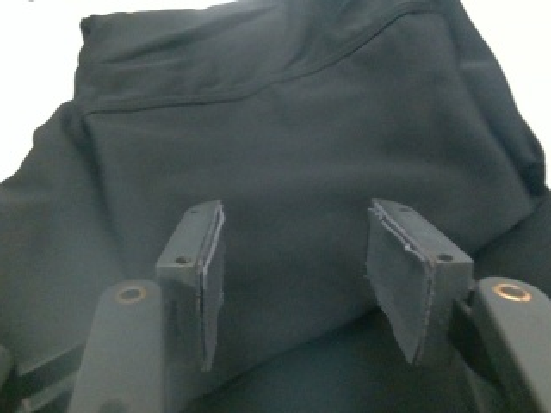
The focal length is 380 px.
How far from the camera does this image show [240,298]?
126mm

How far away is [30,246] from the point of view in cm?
13.6

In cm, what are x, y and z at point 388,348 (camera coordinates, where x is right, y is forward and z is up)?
(3.2, 10.7, -4.0)

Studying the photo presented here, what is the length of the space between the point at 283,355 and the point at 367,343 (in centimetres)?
2.5

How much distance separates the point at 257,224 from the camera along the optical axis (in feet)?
0.46

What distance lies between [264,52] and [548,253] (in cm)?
15.1

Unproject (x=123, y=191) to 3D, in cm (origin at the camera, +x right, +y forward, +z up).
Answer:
(-6.3, 15.2, 0.6)

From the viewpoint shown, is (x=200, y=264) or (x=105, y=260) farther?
(x=105, y=260)

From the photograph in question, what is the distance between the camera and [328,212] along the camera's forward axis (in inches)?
5.59

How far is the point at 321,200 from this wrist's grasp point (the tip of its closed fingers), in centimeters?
3.5

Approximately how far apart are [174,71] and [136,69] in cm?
2.0

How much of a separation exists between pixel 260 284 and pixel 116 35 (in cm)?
16.8

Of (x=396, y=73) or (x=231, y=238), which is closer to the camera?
(x=231, y=238)

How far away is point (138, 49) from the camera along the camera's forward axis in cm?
19.5

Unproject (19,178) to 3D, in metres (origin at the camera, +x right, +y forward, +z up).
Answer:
(-0.115, 0.163, 0.013)

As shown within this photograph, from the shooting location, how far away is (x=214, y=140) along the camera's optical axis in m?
0.17

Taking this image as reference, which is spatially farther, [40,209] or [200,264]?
[40,209]

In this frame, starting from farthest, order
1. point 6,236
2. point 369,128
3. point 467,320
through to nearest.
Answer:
1. point 369,128
2. point 6,236
3. point 467,320

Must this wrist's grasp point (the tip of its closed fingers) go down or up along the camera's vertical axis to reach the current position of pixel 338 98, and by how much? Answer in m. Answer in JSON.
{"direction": "up", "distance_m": 0.056}

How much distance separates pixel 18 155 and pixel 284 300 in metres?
0.16

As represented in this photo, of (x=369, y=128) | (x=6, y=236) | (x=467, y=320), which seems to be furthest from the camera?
(x=369, y=128)

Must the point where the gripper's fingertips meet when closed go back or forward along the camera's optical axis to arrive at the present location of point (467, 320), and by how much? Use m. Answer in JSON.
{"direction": "back", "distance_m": 0.048}

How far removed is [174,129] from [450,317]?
138mm

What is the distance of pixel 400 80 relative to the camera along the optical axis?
177 millimetres

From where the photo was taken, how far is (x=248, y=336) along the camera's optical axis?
0.378 ft

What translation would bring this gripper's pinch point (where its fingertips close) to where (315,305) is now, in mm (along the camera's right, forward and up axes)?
(8, 6, -25)

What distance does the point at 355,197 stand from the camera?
0.482ft
